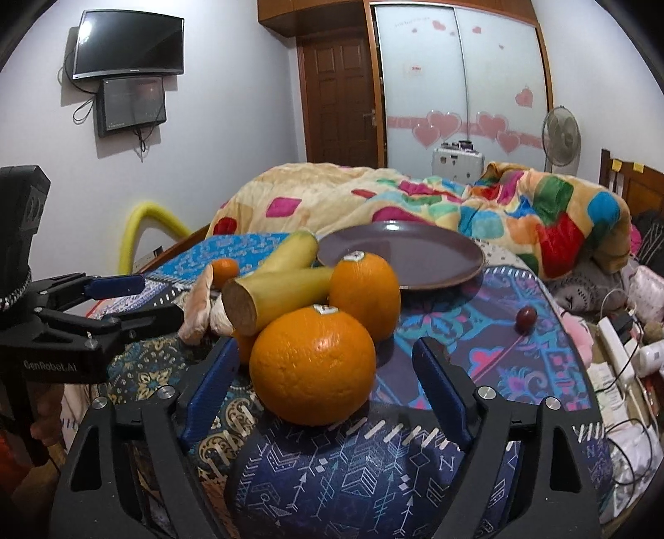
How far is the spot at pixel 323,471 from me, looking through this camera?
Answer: 0.10 metres or so.
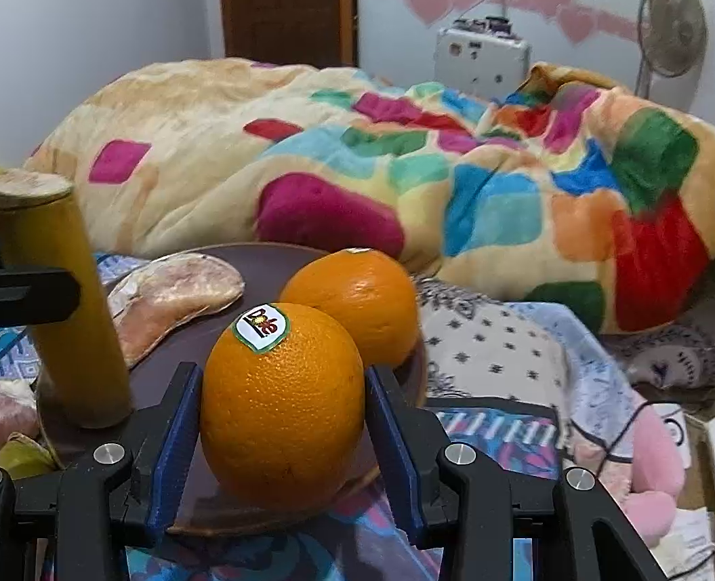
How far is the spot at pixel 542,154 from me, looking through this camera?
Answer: 0.69 metres or so.
